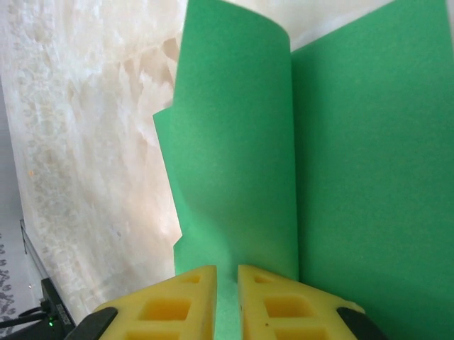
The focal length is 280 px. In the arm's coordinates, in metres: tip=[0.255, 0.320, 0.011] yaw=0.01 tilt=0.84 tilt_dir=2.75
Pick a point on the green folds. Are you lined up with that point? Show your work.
Green folds: at (234, 163)
Spot straight below the gripper: (229, 278)
Offset right in the image ≈ 0.012 m
Offset up in the image ≈ 0.041 m
Image right, in the arm's axes = (cos(yaw), sin(yaw)) = (cos(0.01), sin(0.01)) = (1.000, 0.010)
Image up, in the arm's axes = (-sin(yaw), cos(yaw)) = (-0.010, 1.000)
Move = offset right × image right + offset up × image up = 0.012 × (1.000, 0.010) + 0.041 × (-0.010, 1.000) = (0.012, 0.041) m
New position = tip + move = (0.255, 0.320) + (0.012, 0.041) = (0.267, 0.361) m
Distance to move = √(0.012² + 0.041²) = 0.043 m
Lined up (within 0.02 m)? 0.043 ≥ 0.02, so no
